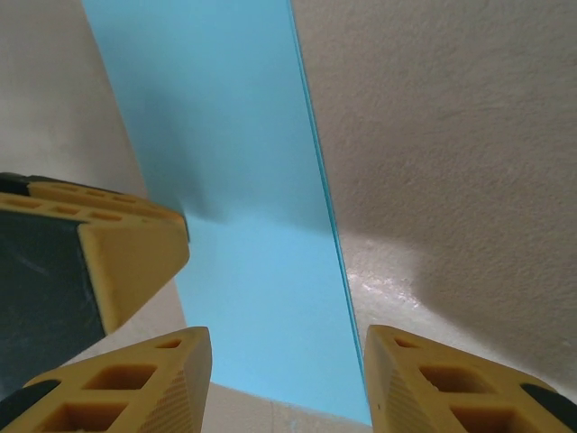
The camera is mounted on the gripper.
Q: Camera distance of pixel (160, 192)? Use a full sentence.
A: The camera is separated from pixel (160, 192) by 16.5 cm.
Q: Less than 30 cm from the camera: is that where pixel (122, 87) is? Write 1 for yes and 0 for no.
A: 1
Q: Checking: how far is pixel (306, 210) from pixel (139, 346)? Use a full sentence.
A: Measured point to point, pixel (306, 210) and pixel (139, 346) are 6.3 cm apart.
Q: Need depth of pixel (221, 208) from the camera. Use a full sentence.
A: The depth of pixel (221, 208) is 14.2 cm.
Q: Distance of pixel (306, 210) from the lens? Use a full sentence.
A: The camera is separated from pixel (306, 210) by 11.7 cm.
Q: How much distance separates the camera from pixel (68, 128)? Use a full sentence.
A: The range from the camera to pixel (68, 128) is 20.2 cm.
